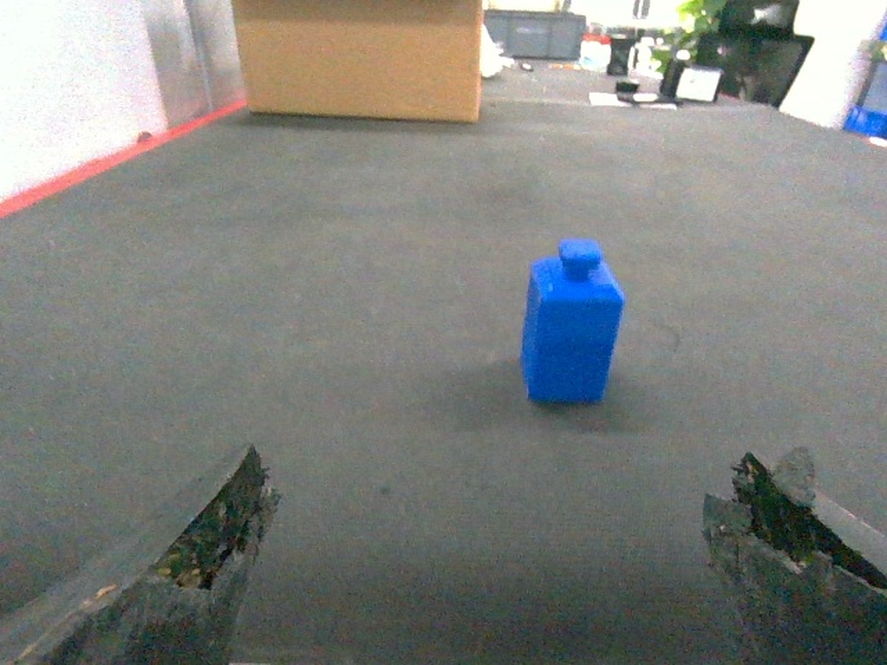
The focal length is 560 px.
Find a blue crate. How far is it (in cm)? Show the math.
Pixel: (574, 294)
Edges: (565, 400), (581, 239)
Apparent size = √((581 - 565)² + (400 - 239)²) = 162 px
Real size ≈ 9.6 cm
Distance = focal length × real size / apparent size = 560 × 9.6 / 162 = 33.2 cm
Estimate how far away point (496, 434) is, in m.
0.314
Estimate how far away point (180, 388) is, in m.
0.344
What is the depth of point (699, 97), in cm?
155.4
